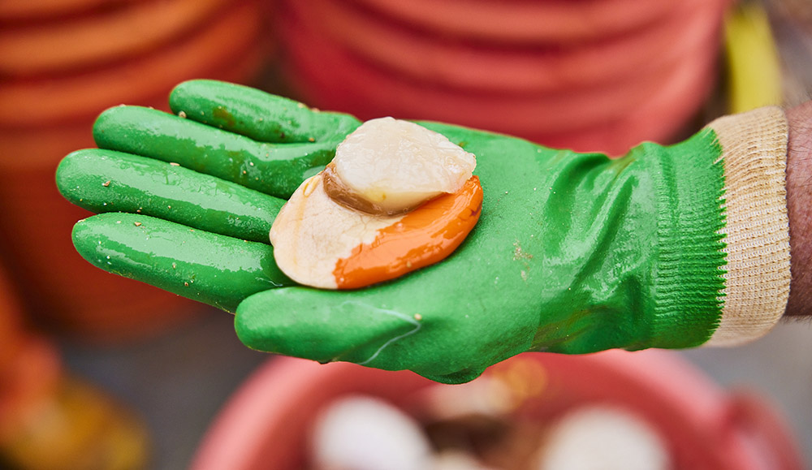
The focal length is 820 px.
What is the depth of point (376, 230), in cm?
29.0
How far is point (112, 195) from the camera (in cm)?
30.5
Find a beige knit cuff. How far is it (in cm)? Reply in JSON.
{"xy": [754, 224], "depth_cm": 29.5}
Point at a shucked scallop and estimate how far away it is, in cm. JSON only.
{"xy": [379, 209], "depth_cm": 29.9}
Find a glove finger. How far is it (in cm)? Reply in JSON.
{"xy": [210, 150], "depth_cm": 32.3}
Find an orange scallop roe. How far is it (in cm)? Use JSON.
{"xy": [414, 239], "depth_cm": 28.5}
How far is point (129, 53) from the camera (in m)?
0.418
